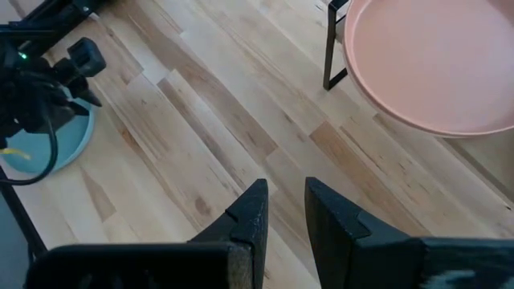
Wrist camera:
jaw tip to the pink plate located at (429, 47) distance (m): 0.246
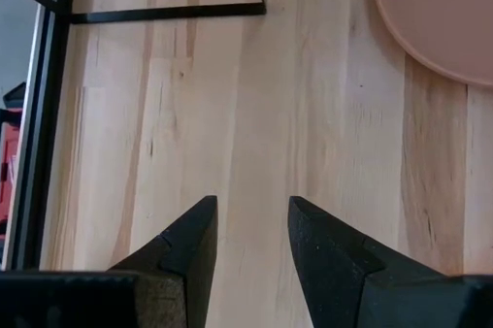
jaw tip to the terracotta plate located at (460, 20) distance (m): 0.249
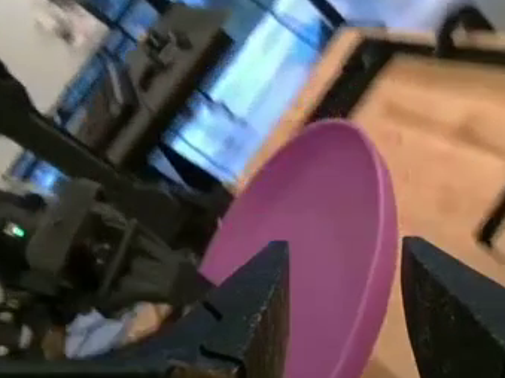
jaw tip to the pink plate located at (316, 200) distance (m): 0.182
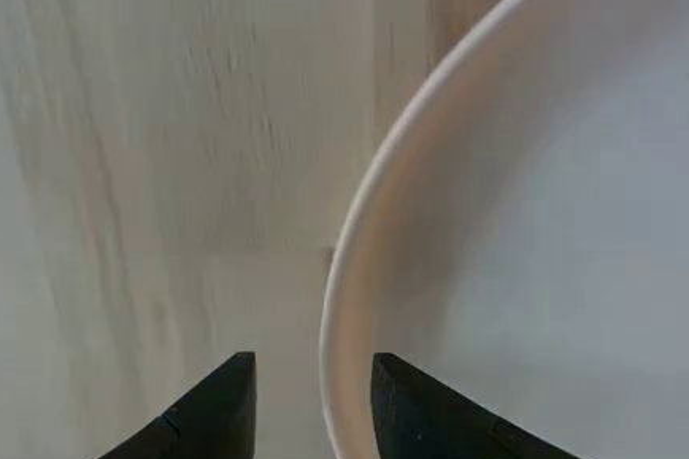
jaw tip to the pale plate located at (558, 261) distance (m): 0.063
